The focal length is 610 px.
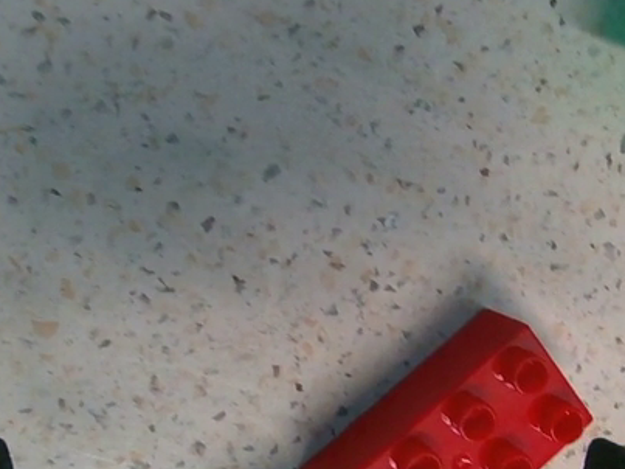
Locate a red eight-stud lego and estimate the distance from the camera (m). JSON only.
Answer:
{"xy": [453, 448], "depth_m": 0.137}

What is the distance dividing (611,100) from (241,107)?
9.7 cm

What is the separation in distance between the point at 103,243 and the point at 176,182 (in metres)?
0.021

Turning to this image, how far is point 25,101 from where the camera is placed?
127mm

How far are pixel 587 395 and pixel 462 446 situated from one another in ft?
0.165

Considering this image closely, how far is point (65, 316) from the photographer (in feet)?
0.435

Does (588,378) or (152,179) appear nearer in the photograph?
(152,179)

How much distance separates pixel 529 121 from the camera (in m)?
0.155

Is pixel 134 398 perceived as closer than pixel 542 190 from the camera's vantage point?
Yes

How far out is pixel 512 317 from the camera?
15.8cm

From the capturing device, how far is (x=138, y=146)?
0.438ft

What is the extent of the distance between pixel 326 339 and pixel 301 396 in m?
0.015

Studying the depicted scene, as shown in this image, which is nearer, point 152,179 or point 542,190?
point 152,179

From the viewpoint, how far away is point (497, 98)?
15.3cm

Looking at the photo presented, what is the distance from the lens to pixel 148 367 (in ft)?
0.452

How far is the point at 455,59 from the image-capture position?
14.9cm

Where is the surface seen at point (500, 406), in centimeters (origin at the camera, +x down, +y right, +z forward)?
(3.9, 4.3, 13.8)

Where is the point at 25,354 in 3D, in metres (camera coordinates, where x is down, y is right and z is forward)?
(0.027, -0.064, 0.131)
